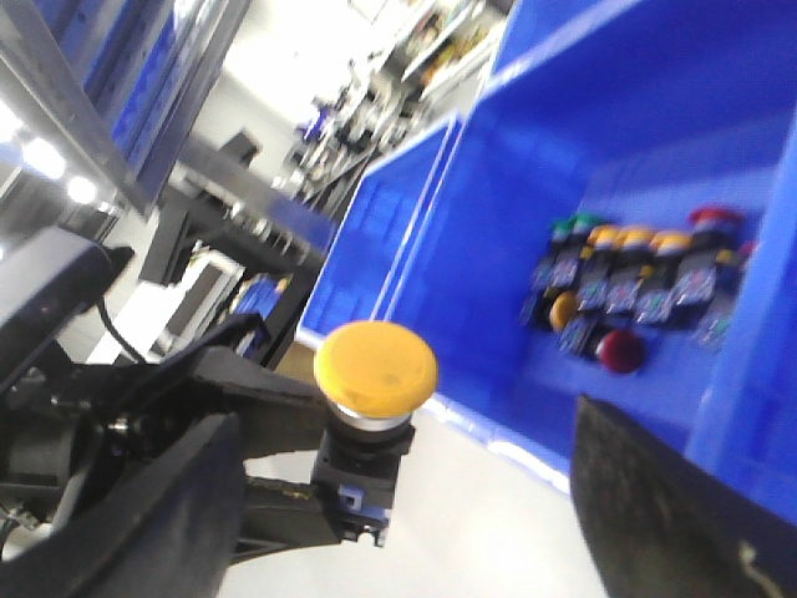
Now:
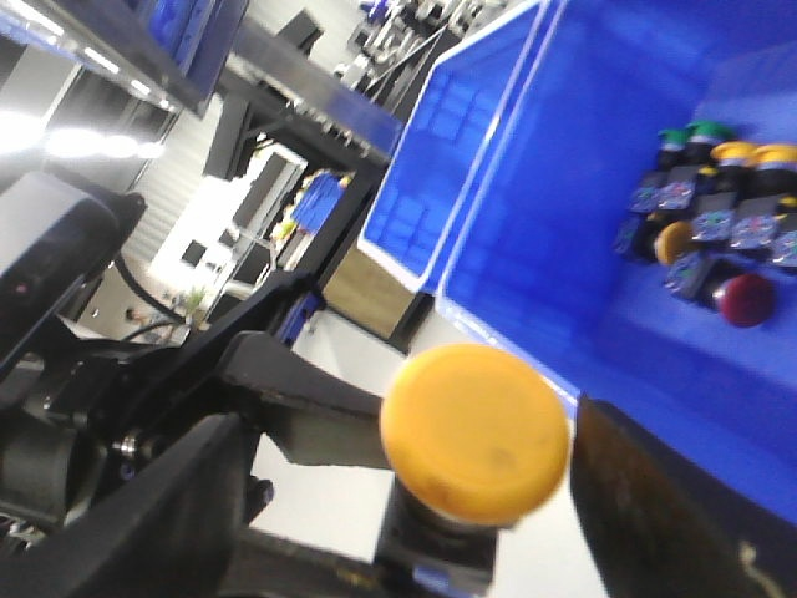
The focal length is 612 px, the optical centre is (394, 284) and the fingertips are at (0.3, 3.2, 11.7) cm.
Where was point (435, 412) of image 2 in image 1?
[345, 354]
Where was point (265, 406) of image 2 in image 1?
[227, 398]
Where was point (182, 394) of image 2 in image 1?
[154, 394]
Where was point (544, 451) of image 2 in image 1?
[419, 375]
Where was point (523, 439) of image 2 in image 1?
[406, 369]
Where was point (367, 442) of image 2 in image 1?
[305, 423]
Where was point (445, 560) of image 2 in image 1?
[360, 474]
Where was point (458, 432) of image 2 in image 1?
[360, 365]
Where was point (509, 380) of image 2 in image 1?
[398, 340]
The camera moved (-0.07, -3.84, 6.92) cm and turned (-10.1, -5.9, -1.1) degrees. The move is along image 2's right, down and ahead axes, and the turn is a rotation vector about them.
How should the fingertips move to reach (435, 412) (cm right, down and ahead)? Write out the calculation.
Match in image 1: (345, 354)
Lens distortion: small
Without the rotation = (345, 354) rotated by (10.1, 5.9, 1.1) degrees = (408, 245)
Shift in y = 245 - 412 = -167 px
Pixels from centre = 245 - 284 = -39 px
Depth = (focal length * move down - pixels from centre * move ahead) / shift = (612 * (-3.84) - (-39) * 6.92) / (-167) = (-2350.08 - (-269.88)) / (-167) = -2080.2 / (-167) = 12.5 cm
Right of the camera = (x - centre x) * depth / focal length = (435 - 394) * 12.5 / 612 = 0.8 cm
Down from the camera = (y - centre y) * depth / focal length = (412 - 284) * 12.5 / 612 = 2.6 cm
Offset = (right, down, depth) - fingertips = (0.8, 2.6, 12.5) - (0.3, 3.2, 11.7) = (0.5, -0.6, 0.8) cm
Between the fingers? maybe
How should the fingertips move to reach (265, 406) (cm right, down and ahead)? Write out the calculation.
Match in image 1: (227, 398)
Lens distortion: small
Without the rotation = (227, 398) rotated by (10.1, 5.9, 1.1) degrees = (294, 285)
Shift in y = 285 - 406 = -121 px
Pixels from centre = 285 - 284 = 1 px
Depth = (focal length * move down - pixels from centre * move ahead) / shift = (612 * (-3.84) - 1 * 6.92) / (-121) = (-2350.08 - 6.92) / (-121) = -2357 / (-121) = 19.5 cm
Right of the camera = (x - centre x) * depth / focal length = (265 - 394) * 19.5 / 612 = -4.1 cm
Down from the camera = (y - centre y) * depth / focal length = (406 - 284) * 19.5 / 612 = 3.9 cm
Offset = (right, down, depth) - fingertips = (-4.1, 3.9, 19.5) - (0.3, 3.2, 11.7) = (-4.4, 0.7, 7.8) cm
Between the fingers? no
